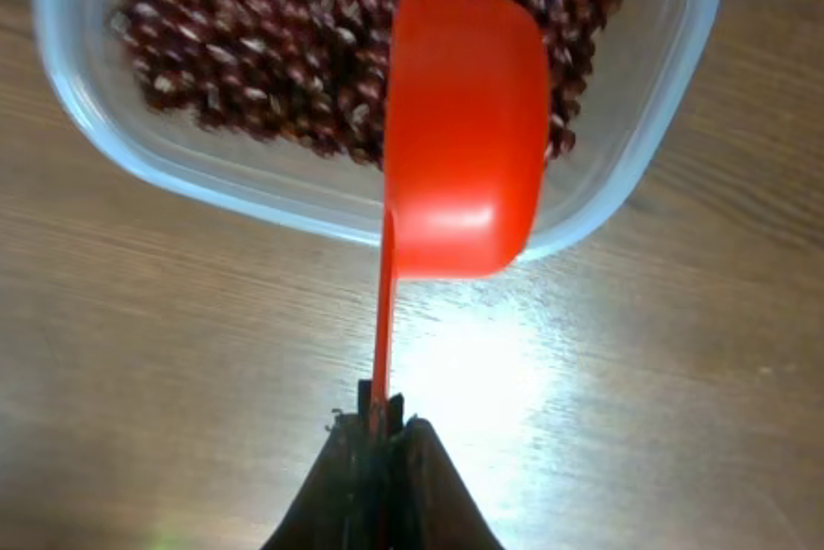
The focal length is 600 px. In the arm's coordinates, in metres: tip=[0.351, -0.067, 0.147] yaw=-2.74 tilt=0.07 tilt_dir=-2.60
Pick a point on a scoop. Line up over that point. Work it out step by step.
Scoop: pixel (470, 84)
Spot straight below the gripper: (374, 230)
Error right in the image ≈ 0.011 m
Error up in the image ≈ 0.055 m
Image right, in the arm's axes = (cos(yaw), sin(yaw)) = (cos(-2.74), sin(-2.74)) = (-0.920, -0.391)
Image up, in the arm's axes = (-sin(yaw), cos(yaw)) = (0.391, -0.920)
Move = error right × image right + error up × image up = 0.011 × (-0.920, -0.391) + 0.055 × (0.391, -0.920) = (0.011, -0.055) m
Target = tip + move = (0.351, -0.067) + (0.011, -0.055) = (0.362, -0.122) m
Length of the move = √(0.011² + (-0.055)²) = 0.056 m
Already lined up (within 0.02 m)? 0.056 ≥ 0.02, so no
